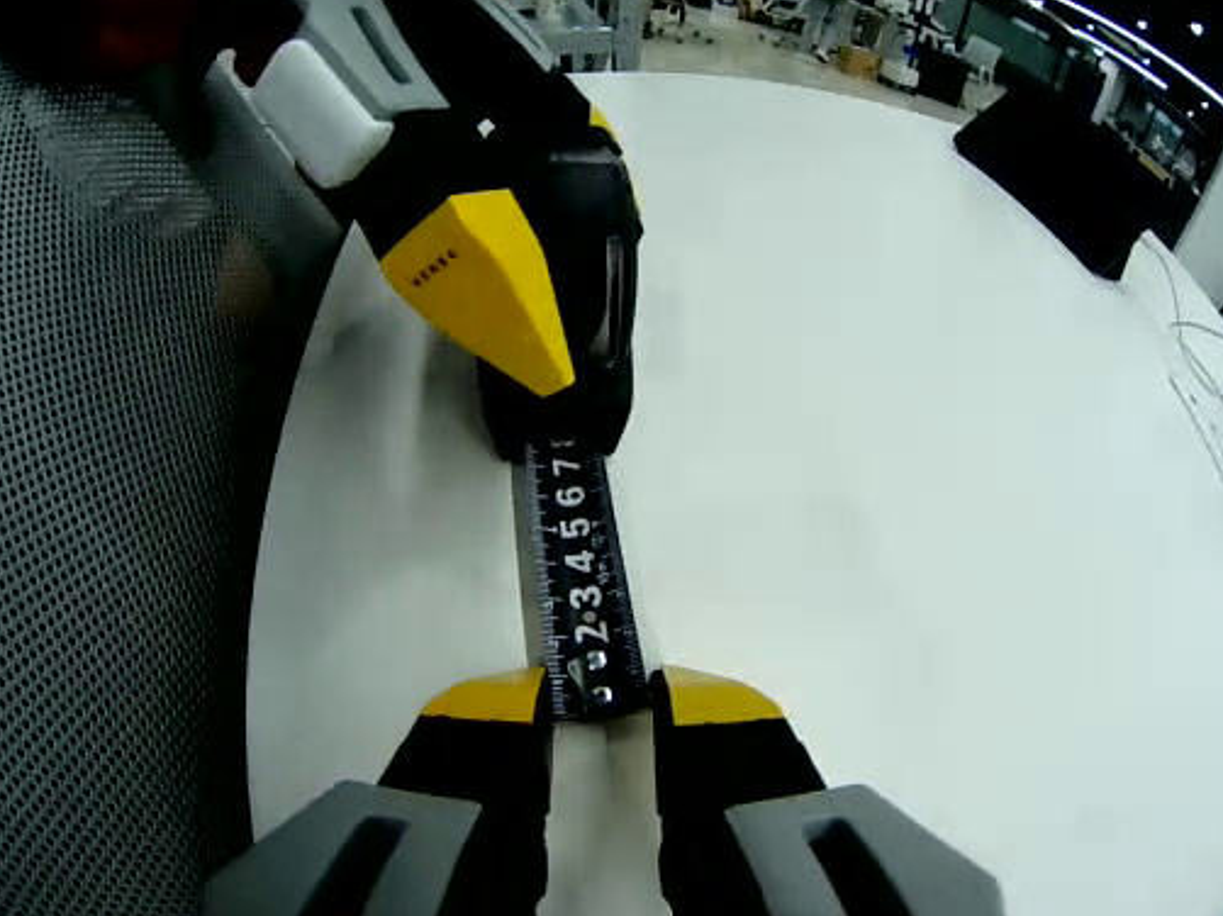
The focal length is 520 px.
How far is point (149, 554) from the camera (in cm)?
11.4
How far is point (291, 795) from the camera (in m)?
0.10
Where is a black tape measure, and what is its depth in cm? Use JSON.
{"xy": [593, 651], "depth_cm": 12.0}
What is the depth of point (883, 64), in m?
3.12
